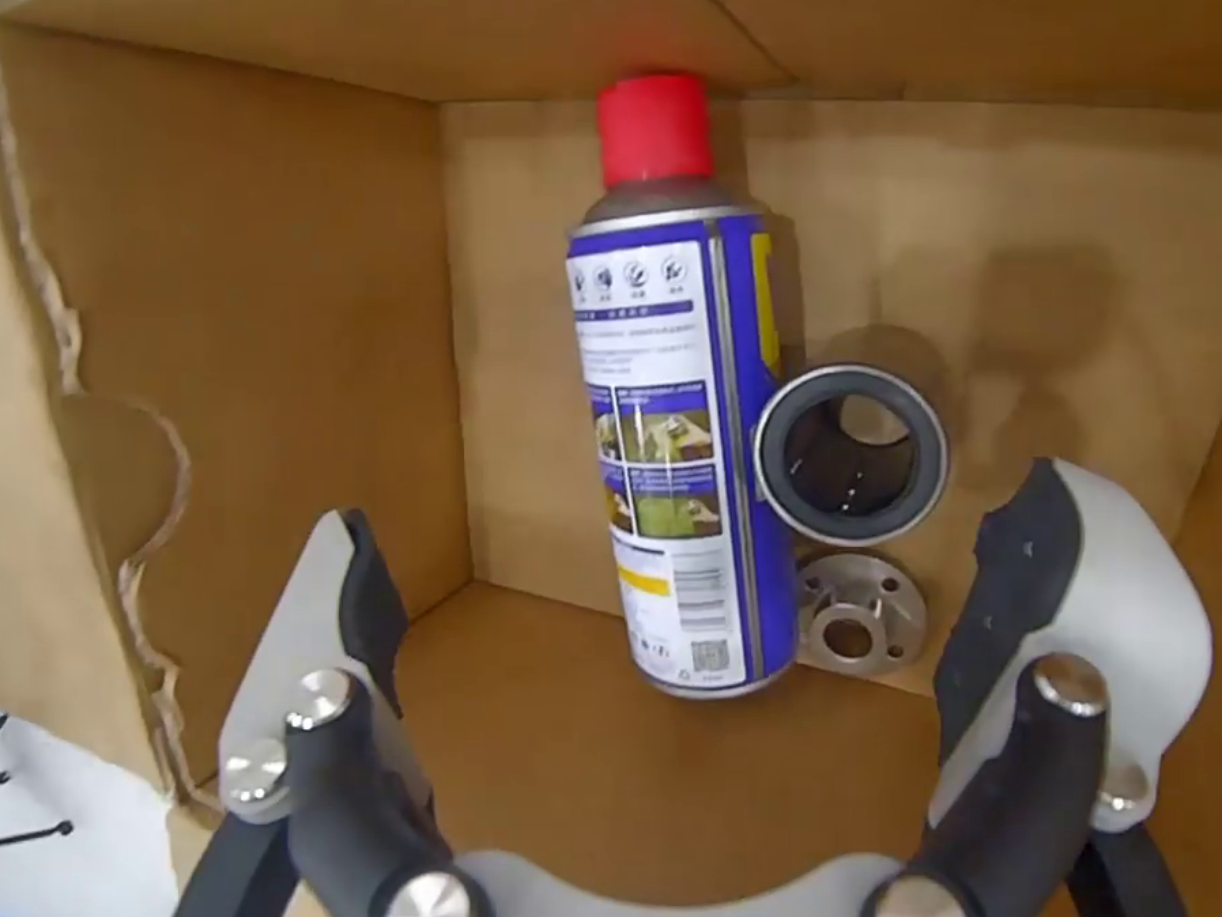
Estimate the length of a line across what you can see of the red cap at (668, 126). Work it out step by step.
Physical size ≈ 3.1 cm
Opposite edges: (600, 134), (707, 123)
Apparent size = √((707 - 600)² + (134 - 123)²) = 108 px
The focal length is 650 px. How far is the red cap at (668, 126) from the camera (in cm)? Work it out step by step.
Distance from the camera = focal length · physical size / apparent size = 650 · 3.1 / 108 = 18.7 cm
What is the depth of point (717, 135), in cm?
21.4
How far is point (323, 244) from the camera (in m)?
0.208
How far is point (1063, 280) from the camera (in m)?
0.196
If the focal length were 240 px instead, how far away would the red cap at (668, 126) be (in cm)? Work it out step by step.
Distance from the camera = focal length · physical size / apparent size = 240 · 3.1 / 108 = 6.9 cm
